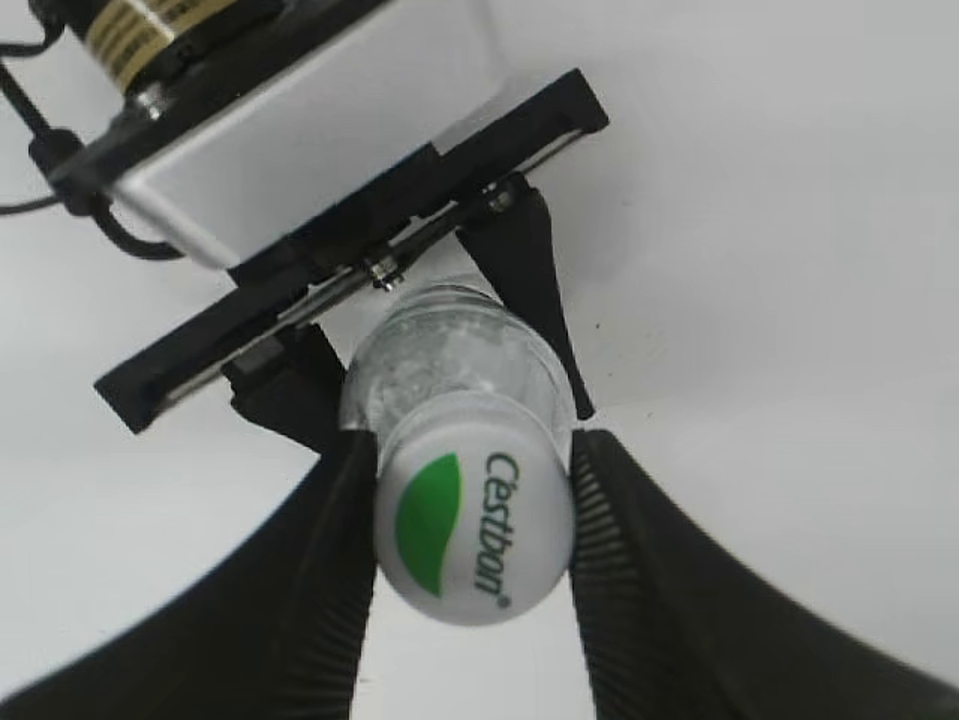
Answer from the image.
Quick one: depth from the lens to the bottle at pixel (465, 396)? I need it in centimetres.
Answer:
about 11.3 centimetres
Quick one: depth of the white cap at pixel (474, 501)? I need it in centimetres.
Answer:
about 10.3 centimetres
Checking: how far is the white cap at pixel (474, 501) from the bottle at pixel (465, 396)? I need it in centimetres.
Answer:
about 1.7 centimetres
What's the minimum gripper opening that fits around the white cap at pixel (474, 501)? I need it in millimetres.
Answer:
about 28 millimetres
